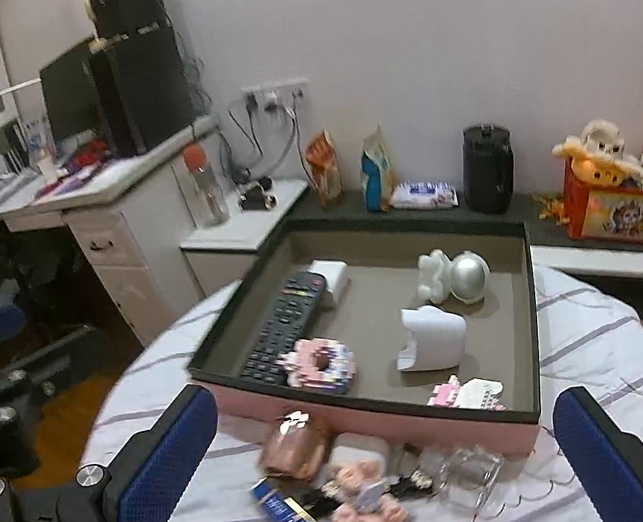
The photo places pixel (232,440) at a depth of 32 cm.
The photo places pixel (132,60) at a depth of 99 cm.
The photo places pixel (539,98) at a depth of 93 cm.
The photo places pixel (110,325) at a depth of 173 cm.
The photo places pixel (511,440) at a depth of 23 cm.
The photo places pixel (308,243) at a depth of 49 cm.
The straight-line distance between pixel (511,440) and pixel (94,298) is 219 cm.
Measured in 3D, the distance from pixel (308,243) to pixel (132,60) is 94 cm.
